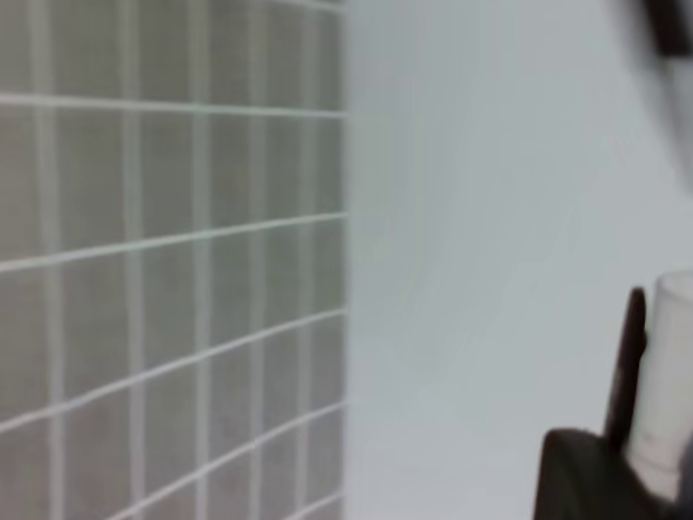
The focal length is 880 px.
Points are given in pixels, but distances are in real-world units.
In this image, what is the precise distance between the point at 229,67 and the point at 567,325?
20.1 cm

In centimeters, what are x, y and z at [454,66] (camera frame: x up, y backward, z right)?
(9.6, -44.4, 5.3)

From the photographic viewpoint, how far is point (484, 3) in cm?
43.9

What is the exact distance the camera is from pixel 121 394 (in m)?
0.367

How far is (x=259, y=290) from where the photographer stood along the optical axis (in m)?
0.436

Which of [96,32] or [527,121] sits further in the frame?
[527,121]

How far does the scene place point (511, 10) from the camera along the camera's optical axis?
1.430 feet

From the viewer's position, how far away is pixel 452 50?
0.444 m

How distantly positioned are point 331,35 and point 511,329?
0.173 meters

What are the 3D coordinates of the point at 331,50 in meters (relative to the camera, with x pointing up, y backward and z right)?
(0.106, -0.451, -0.008)

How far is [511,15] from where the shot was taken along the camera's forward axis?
436mm

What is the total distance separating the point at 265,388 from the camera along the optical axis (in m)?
0.454

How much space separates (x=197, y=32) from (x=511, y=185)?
17.0cm

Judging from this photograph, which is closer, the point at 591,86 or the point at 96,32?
the point at 96,32

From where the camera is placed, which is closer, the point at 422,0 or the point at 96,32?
the point at 96,32

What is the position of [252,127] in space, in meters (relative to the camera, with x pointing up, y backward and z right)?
(0.062, -0.410, -0.044)

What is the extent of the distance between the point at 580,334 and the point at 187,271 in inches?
7.47

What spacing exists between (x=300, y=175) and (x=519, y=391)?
153 mm

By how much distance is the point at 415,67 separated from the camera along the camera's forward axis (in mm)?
451

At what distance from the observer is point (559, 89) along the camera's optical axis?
1.418 feet

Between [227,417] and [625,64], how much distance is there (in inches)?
9.82
